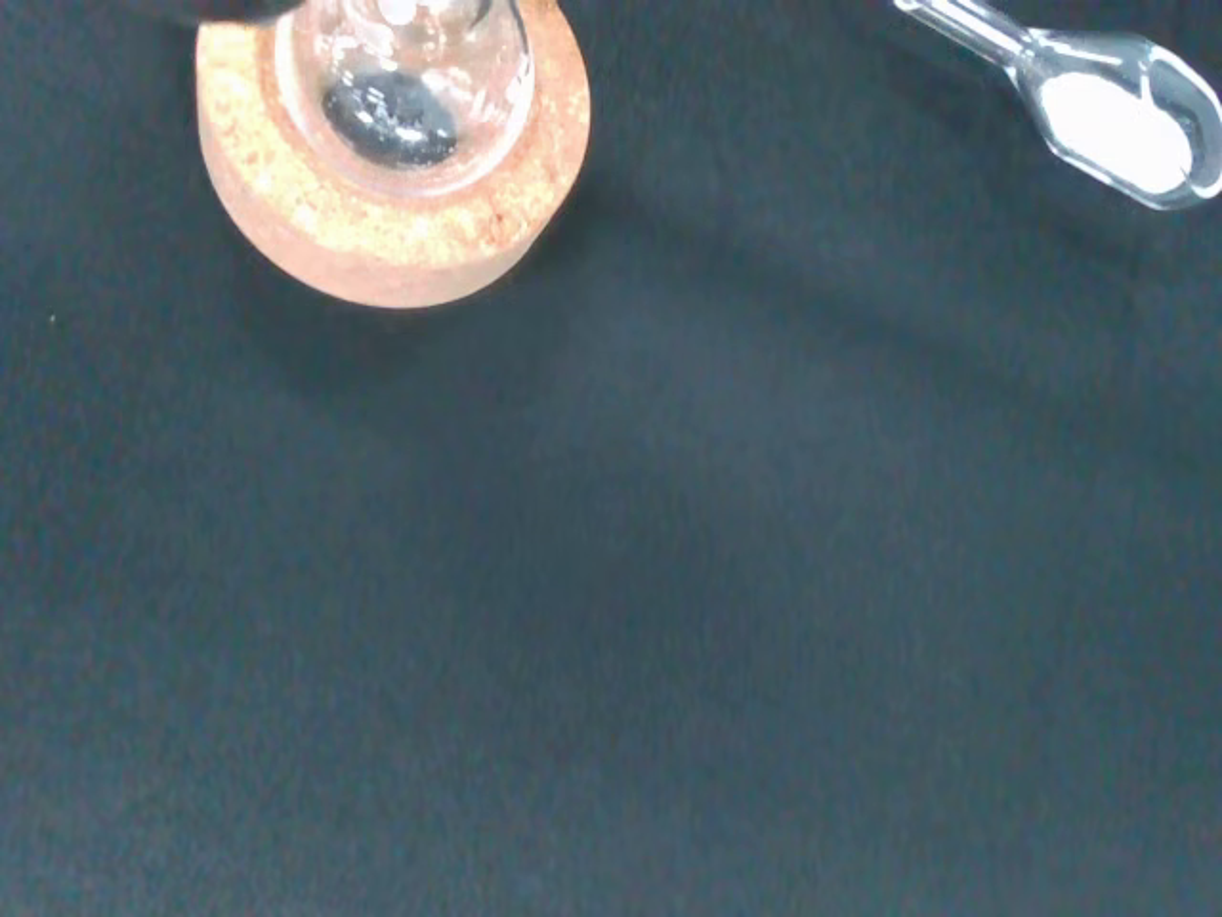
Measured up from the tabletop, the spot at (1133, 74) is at 16 mm.
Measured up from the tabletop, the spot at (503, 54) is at 43 mm.
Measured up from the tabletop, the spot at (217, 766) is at 0 mm.
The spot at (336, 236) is 29 mm above the tabletop.
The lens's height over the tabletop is 251 mm.
